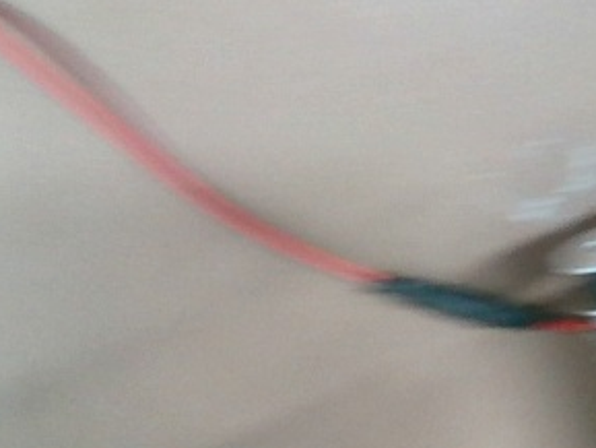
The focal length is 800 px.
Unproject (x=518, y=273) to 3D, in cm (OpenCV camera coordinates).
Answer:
(7.6, 1.7, 27.1)

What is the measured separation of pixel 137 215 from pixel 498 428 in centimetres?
14.6

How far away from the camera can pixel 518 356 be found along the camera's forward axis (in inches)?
10.94

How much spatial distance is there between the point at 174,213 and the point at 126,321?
0.040 metres

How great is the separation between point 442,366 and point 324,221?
6.6 cm

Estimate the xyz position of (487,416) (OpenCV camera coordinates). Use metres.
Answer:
(0.068, 0.068, 0.283)

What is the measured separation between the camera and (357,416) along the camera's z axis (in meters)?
0.282

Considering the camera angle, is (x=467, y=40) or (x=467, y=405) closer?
(x=467, y=40)

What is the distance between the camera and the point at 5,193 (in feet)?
0.869

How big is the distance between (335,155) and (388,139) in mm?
18

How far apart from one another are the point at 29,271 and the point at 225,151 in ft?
0.248

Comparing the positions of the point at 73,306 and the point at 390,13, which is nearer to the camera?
the point at 390,13

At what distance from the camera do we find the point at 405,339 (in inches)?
10.87

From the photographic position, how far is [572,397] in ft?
0.924

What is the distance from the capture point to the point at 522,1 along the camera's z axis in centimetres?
25.2

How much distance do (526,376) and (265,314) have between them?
3.74 inches

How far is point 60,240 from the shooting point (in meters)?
0.268

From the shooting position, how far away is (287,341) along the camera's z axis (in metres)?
0.276

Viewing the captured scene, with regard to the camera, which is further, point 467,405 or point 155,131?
point 467,405

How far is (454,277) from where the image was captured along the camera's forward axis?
0.891 ft

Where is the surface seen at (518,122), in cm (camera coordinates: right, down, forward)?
(7.4, -3.4, 26.0)
